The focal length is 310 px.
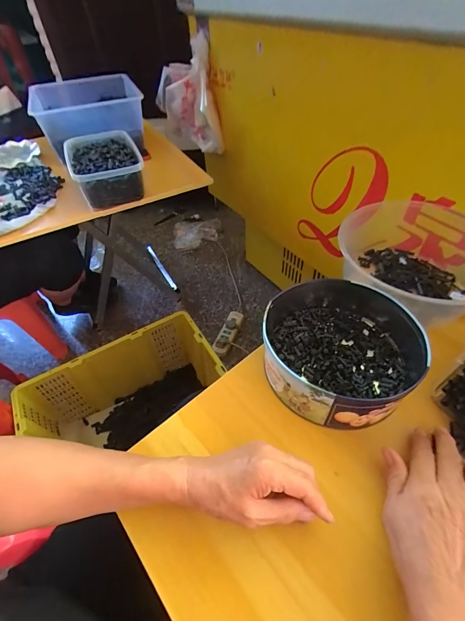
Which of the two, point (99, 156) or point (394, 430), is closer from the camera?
point (394, 430)

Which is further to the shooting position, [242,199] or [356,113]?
[242,199]

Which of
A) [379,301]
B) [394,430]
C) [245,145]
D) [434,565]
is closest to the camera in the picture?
[434,565]

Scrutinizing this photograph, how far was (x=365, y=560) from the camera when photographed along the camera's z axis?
0.978 feet

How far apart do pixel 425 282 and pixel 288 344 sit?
0.886ft

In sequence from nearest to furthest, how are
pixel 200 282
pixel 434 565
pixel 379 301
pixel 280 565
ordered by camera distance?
pixel 434 565 < pixel 280 565 < pixel 379 301 < pixel 200 282

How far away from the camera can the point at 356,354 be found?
42.9 cm

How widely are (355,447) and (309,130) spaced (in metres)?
1.075

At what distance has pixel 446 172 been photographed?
3.612 ft

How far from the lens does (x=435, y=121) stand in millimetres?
984

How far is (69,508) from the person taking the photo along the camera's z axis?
0.292 metres

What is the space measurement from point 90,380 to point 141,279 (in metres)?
0.608

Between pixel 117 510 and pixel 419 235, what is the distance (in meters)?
0.642

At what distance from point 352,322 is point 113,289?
3.381 feet

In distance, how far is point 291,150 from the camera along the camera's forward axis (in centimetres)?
116.0

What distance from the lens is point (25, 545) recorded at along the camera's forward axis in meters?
0.382

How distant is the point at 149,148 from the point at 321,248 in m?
0.714

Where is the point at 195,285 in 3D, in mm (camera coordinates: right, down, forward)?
(-157, -104, 1307)

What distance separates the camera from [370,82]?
3.030 ft

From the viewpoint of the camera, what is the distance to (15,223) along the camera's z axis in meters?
0.694

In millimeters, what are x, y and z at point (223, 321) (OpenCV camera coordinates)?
(-32, 43, 1173)

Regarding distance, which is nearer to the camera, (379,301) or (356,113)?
(379,301)

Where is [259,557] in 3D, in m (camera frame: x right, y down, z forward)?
(0.026, 0.238, 0.299)
